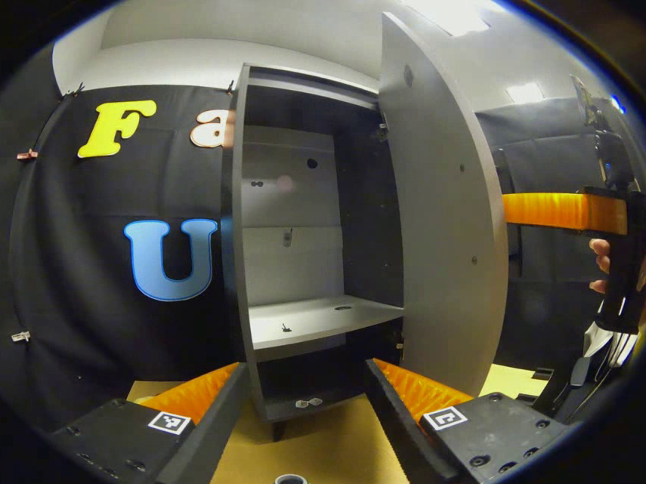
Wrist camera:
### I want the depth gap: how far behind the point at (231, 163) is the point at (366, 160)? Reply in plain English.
The point at (366, 160) is farther from the camera than the point at (231, 163) by 0.279 m.

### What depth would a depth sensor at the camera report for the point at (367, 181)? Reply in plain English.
From the look of it, the point at (367, 181) is 0.647 m from the camera.

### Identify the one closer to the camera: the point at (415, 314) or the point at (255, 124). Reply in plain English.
Looking at the point at (415, 314) and the point at (255, 124), what sits nearer the lens is the point at (415, 314).

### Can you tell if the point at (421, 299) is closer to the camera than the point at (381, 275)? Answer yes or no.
yes

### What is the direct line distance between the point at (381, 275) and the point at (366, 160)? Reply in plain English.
The point at (381, 275) and the point at (366, 160) are 0.360 m apart.

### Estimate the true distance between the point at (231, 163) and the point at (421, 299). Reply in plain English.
The straight-line distance between the point at (231, 163) and the point at (421, 299) is 0.478 m.

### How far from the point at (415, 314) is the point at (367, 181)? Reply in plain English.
From the point at (367, 181) to the point at (415, 314) it is 0.411 m.

